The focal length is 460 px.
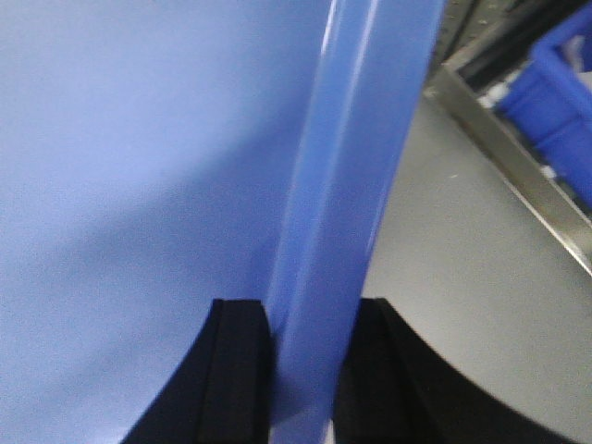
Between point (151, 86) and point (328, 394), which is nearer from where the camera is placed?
point (328, 394)

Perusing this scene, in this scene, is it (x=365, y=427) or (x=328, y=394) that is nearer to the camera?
(x=365, y=427)

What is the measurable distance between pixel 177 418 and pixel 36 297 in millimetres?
125

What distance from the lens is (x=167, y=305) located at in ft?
0.534

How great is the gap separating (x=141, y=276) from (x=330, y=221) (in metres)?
0.095

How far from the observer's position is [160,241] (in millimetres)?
165

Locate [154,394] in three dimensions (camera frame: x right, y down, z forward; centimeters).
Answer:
(-4.9, 6.5, 15.9)

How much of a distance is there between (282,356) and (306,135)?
0.260ft

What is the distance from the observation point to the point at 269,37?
15.7 cm

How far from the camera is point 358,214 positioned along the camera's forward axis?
0.096m

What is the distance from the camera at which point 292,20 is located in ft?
0.517

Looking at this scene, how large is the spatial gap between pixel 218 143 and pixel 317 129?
44 millimetres

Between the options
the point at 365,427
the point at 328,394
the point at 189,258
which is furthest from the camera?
the point at 189,258

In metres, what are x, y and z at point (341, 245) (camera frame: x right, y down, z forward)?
(0.010, 0.008, 0.096)

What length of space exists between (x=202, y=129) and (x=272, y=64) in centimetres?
3.4

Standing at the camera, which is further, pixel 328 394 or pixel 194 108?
pixel 194 108

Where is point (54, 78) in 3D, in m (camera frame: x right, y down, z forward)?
(-0.095, -0.051, 0.182)

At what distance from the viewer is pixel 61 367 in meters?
0.164

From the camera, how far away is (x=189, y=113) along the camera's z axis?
0.167m

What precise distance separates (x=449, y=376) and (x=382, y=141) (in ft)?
0.152

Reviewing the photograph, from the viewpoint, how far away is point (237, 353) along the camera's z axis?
8.7 centimetres

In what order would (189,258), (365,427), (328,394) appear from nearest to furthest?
(365,427), (328,394), (189,258)

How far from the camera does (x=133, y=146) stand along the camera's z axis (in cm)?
17.1
